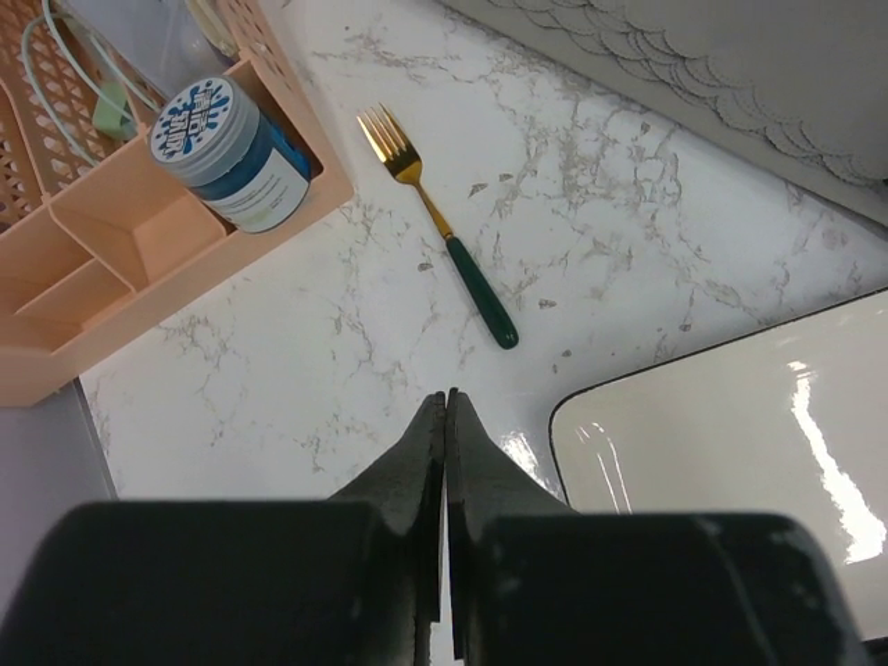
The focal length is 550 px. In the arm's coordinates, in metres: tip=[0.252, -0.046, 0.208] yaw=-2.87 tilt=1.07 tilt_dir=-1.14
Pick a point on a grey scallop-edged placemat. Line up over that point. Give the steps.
Grey scallop-edged placemat: pixel (600, 42)
Going straight down, the gripper lands at: (538, 416)
Offset right in the picture ≈ 0.049 m
Offset up in the picture ≈ 0.235 m
Picture right, in the arm's axes = (cos(yaw), sin(yaw)) = (cos(-2.87), sin(-2.87)) = (-0.963, -0.268)
Picture up, in the arm's axes = (-sin(yaw), cos(yaw)) = (0.268, -0.963)
Move = offset right × picture right + offset up × picture up = 0.049 × (-0.963, -0.268) + 0.235 × (0.268, -0.963) = (0.016, -0.239) m
Goal = tip + move = (0.252, -0.046) + (0.016, -0.239) = (0.268, -0.285) m
Distance to move = √(0.016² + (-0.239)²) = 0.240 m
Lined up already (within 0.02 m)? 0.240 ≥ 0.02, so no
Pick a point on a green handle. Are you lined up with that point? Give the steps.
Green handle: pixel (494, 315)
Going straight down, the gripper lands at: (538, 416)
Offset right in the picture ≈ -0.024 m
Offset up in the picture ≈ 0.062 m
Picture right, in the arm's axes = (cos(yaw), sin(yaw)) = (cos(-2.87), sin(-2.87)) = (-0.963, -0.268)
Picture up, in the arm's axes = (-sin(yaw), cos(yaw)) = (0.268, -0.963)
Move = offset right × picture right + offset up × picture up = -0.024 × (-0.963, -0.268) + 0.062 × (0.268, -0.963) = (0.040, -0.053) m
Goal = tip + move = (0.252, -0.046) + (0.040, -0.053) = (0.292, -0.099) m
Distance to move = √(0.040² + (-0.053)²) = 0.066 m
Lined up (within 0.02 m)? 0.066 ≥ 0.02, so no
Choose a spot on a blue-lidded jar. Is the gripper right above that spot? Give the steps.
Blue-lidded jar: pixel (214, 139)
Going straight down, the gripper lands at: (538, 416)
Offset right in the picture ≈ -0.150 m
Offset up in the picture ≈ 0.144 m
Picture right, in the arm's axes = (cos(yaw), sin(yaw)) = (cos(-2.87), sin(-2.87)) = (-0.963, -0.268)
Picture up, in the arm's axes = (-sin(yaw), cos(yaw)) = (0.268, -0.963)
Move = offset right × picture right + offset up × picture up = -0.150 × (-0.963, -0.268) + 0.144 × (0.268, -0.963) = (0.183, -0.098) m
Goal = tip + move = (0.252, -0.046) + (0.183, -0.098) = (0.435, -0.144) m
Distance to move = √(0.183² + (-0.098)²) = 0.208 m
Lined up (within 0.02 m)? 0.208 ≥ 0.02, so no
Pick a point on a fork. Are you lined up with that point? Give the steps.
Fork: pixel (386, 138)
Going straight down, the gripper lands at: (538, 416)
Offset right in the picture ≈ -0.098 m
Offset up in the picture ≈ 0.195 m
Picture right, in the arm's axes = (cos(yaw), sin(yaw)) = (cos(-2.87), sin(-2.87)) = (-0.963, -0.268)
Picture up, in the arm's axes = (-sin(yaw), cos(yaw)) = (0.268, -0.963)
Move = offset right × picture right + offset up × picture up = -0.098 × (-0.963, -0.268) + 0.195 × (0.268, -0.963) = (0.147, -0.162) m
Goal = tip + move = (0.252, -0.046) + (0.147, -0.162) = (0.399, -0.208) m
Distance to move = √(0.147² + (-0.162)²) = 0.219 m
Lined up (within 0.02 m)? 0.219 ≥ 0.02, so no
